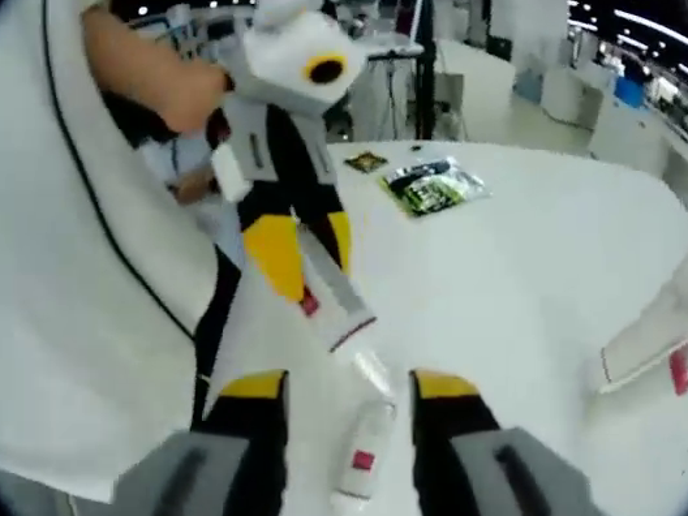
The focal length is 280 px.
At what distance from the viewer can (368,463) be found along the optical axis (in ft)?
0.546

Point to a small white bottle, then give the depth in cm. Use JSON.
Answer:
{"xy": [364, 443], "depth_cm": 19.0}

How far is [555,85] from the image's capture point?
2.014m

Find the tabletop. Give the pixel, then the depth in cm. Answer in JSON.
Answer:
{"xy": [530, 280], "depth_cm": 27.1}

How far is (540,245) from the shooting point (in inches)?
11.88

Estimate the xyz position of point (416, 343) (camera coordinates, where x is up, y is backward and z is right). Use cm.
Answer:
(-8.3, -24.7, 6.9)

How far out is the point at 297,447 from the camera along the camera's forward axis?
7.60 inches

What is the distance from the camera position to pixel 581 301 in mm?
237

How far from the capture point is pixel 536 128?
83.31 inches

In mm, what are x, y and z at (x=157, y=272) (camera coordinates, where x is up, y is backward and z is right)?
(-15, -213, -176)

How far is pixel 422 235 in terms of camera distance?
33.7cm

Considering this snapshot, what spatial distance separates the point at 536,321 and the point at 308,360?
245 millimetres

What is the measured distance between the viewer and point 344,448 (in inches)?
7.46

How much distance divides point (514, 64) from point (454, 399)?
4618 mm

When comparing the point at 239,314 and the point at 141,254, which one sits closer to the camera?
the point at 141,254

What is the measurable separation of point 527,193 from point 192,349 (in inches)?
20.63

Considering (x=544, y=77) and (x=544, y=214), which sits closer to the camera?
(x=544, y=214)

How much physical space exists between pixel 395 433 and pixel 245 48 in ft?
0.991

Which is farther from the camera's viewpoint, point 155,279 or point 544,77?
point 544,77
